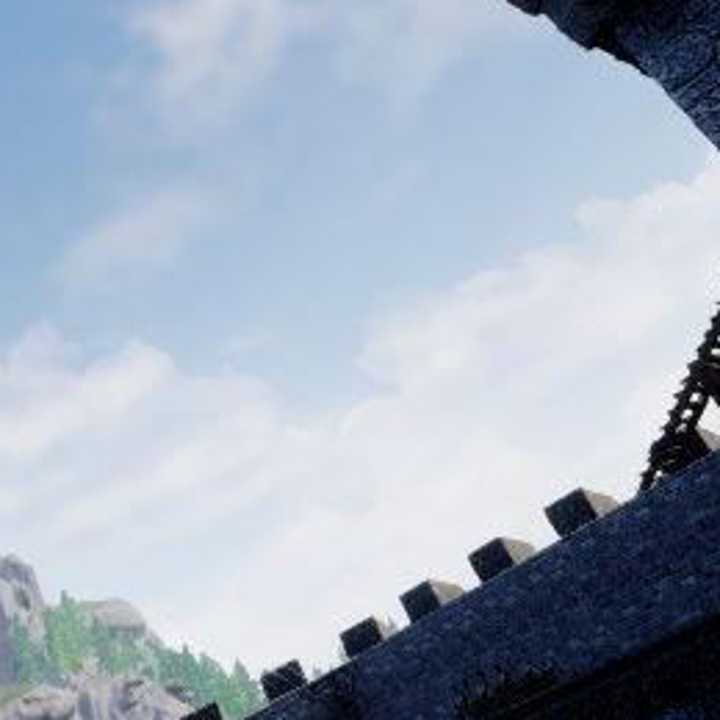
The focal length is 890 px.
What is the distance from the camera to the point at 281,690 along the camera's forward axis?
30.1 m

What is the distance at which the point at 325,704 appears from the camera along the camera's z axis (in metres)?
25.9

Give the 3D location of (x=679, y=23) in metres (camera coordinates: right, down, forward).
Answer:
(5.66, -6.20, 16.06)

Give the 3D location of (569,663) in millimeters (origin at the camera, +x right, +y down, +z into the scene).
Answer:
(4381, 6370, 21911)

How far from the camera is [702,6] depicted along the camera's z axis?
1581 centimetres

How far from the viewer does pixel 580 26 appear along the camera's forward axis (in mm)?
16816

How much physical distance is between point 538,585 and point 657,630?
2627mm

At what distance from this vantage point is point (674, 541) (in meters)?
20.3

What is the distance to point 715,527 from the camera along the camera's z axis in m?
19.7

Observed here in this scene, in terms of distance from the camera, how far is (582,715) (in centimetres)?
2238

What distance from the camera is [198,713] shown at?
1172 inches

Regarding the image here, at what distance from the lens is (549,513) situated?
87.4 ft

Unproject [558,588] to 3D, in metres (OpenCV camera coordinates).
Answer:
(4.22, 4.81, 21.90)
